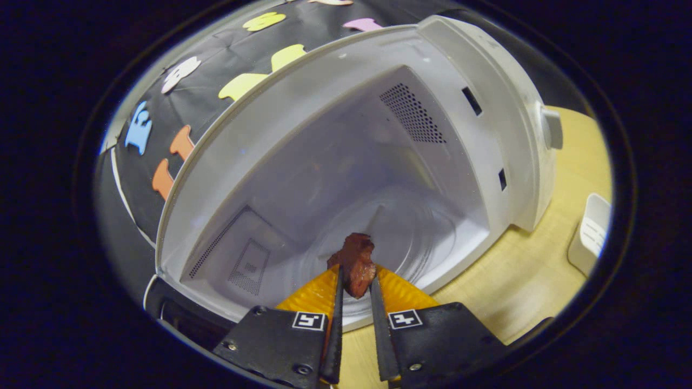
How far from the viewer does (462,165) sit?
11.1 cm

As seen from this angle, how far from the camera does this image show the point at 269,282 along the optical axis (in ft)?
0.685

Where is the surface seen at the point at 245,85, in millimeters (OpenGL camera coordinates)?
(-358, 443, -387)

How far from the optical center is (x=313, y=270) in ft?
0.848

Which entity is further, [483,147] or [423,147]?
[423,147]

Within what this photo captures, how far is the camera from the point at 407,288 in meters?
0.095

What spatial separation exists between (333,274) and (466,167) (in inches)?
5.51

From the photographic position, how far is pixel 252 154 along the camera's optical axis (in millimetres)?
70

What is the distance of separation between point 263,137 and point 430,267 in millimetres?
191

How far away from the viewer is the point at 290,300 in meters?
0.082

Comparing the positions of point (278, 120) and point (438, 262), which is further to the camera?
point (438, 262)

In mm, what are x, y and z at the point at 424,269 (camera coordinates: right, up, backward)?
(80, -86, -158)

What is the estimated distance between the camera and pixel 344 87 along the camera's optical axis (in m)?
0.063

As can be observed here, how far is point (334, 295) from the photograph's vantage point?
9.2cm

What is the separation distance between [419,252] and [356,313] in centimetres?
10.9

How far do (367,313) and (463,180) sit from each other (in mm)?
180

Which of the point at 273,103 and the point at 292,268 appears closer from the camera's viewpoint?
the point at 273,103

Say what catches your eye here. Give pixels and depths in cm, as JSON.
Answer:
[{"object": "open microwave", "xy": [465, 162], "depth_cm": 10.5}, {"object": "food", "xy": [357, 263], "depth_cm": 12.5}]
